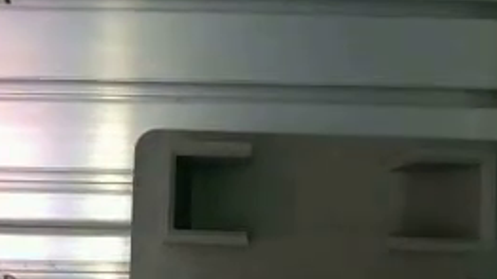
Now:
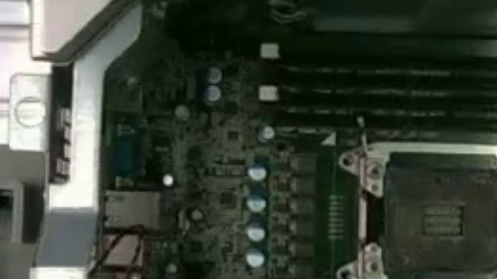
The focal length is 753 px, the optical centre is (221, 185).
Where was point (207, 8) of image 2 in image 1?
out of view
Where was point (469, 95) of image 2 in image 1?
out of view
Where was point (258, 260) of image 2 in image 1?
out of view
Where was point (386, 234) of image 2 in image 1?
out of view
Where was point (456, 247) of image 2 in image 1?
out of view
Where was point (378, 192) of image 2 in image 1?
out of view
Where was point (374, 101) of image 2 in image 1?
out of view
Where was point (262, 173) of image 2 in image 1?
out of view
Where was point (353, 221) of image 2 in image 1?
out of view
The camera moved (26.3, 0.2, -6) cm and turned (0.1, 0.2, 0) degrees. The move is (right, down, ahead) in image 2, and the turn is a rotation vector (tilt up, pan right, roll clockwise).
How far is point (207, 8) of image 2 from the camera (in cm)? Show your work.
Same point in image 1: out of view, so can't triangulate
Depth ≈ 33.9 cm
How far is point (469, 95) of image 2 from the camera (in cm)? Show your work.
Same point in image 1: out of view, so can't triangulate
Depth ≈ 37.2 cm
